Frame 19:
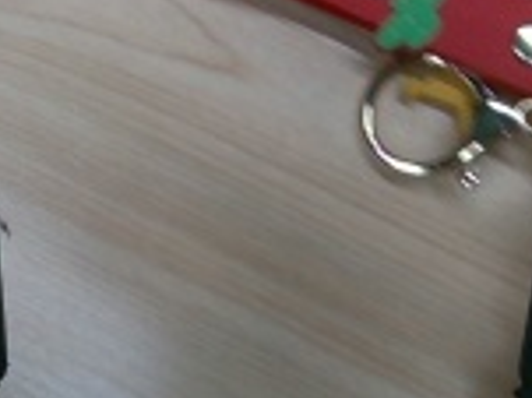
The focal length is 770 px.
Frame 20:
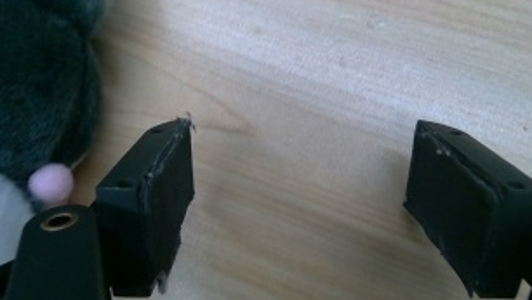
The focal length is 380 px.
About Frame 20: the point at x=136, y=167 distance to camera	7.3 cm
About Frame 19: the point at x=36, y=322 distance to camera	15.0 cm
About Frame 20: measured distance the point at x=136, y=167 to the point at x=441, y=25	10.1 cm
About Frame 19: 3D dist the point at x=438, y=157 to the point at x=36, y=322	8.5 cm
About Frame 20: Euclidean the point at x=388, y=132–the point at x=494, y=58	4.0 cm
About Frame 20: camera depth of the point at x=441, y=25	11.6 cm
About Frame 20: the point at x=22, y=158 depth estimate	8.9 cm
